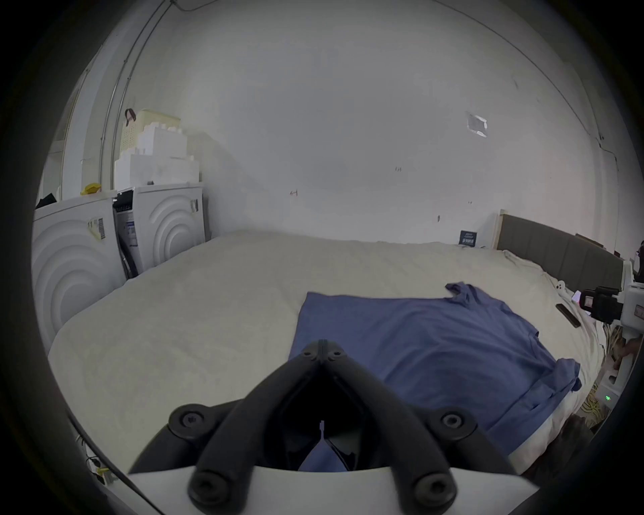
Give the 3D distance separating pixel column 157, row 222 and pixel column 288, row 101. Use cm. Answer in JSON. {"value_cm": 102.1}
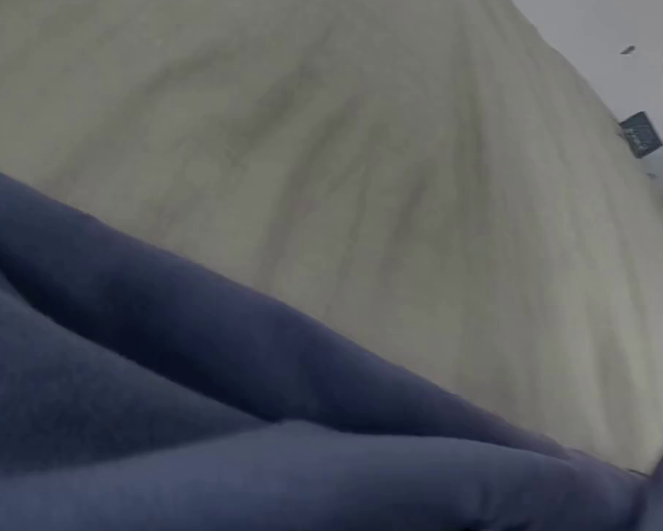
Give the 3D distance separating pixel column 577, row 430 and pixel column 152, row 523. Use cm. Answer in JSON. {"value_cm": 21.1}
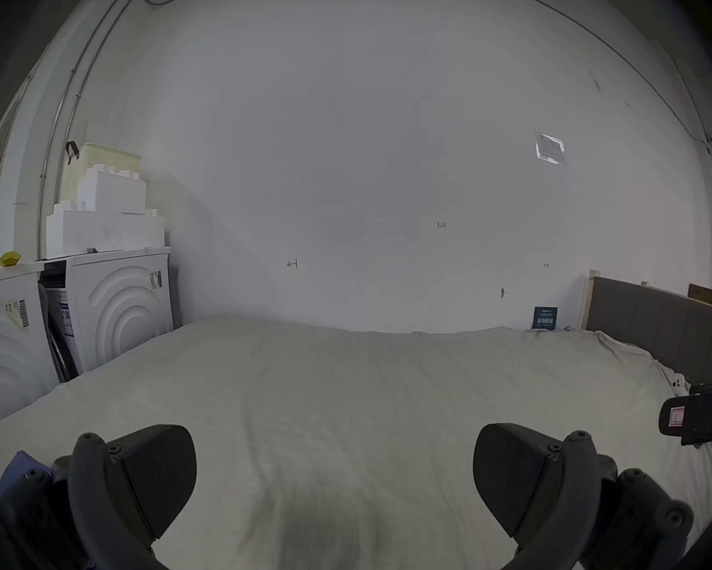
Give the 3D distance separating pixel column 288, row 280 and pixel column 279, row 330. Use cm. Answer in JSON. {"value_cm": 23.9}
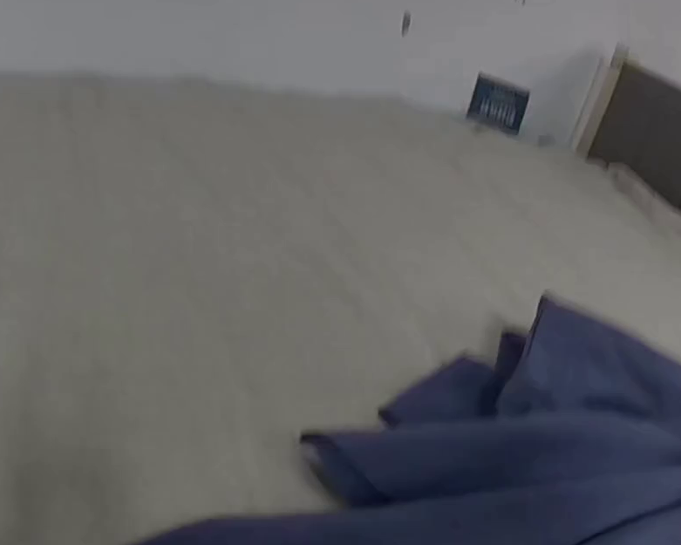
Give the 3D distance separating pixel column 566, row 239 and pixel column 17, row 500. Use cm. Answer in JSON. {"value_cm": 60.8}
